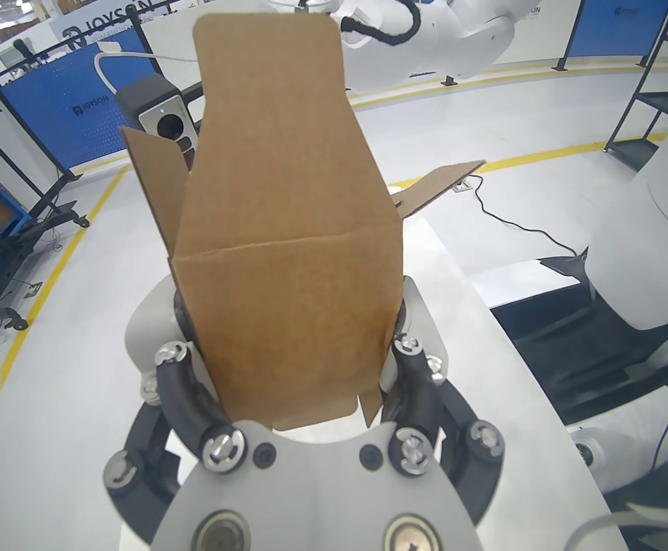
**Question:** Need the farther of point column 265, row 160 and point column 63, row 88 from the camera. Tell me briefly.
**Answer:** Point column 63, row 88 is further away.

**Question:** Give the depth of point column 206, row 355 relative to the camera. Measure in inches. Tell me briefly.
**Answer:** It's about 3.5 inches away.

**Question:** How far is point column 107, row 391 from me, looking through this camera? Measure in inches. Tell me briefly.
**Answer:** It's roughly 41.7 inches from the lens.

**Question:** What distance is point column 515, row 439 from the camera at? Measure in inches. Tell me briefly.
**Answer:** It's 11.9 inches away.

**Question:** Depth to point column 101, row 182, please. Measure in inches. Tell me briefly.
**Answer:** It's roughly 99.4 inches from the lens.

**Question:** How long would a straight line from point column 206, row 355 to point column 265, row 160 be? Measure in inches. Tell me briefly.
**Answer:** About 2.7 inches apart.

